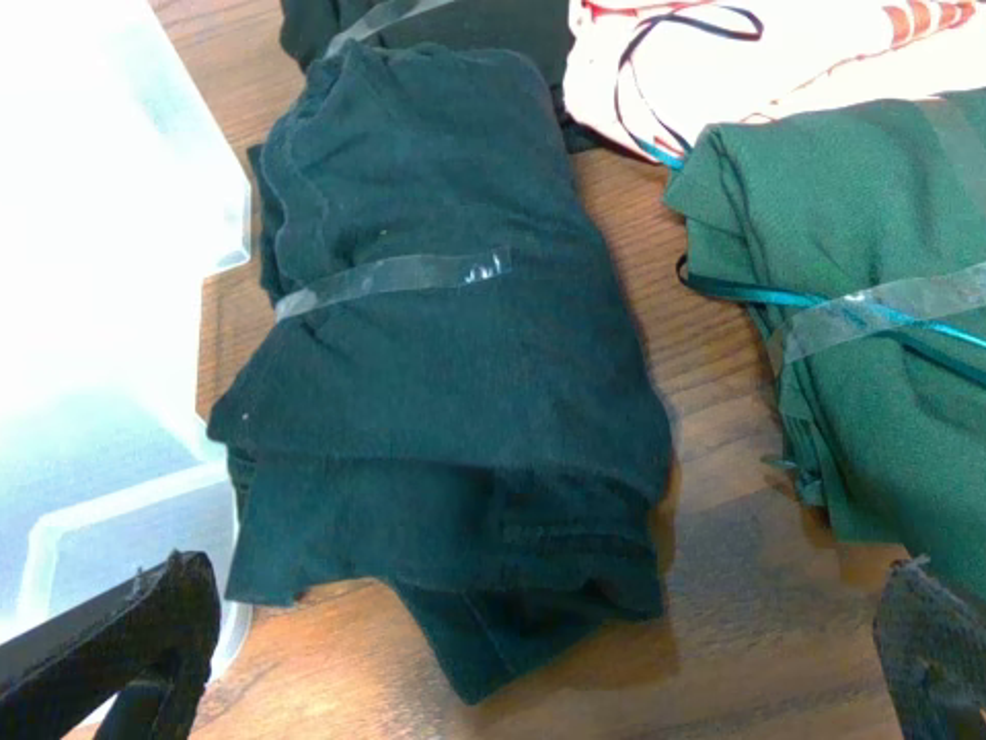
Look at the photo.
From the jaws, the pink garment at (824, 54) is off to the right as seen in the photo.
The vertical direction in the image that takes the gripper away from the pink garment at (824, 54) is down.
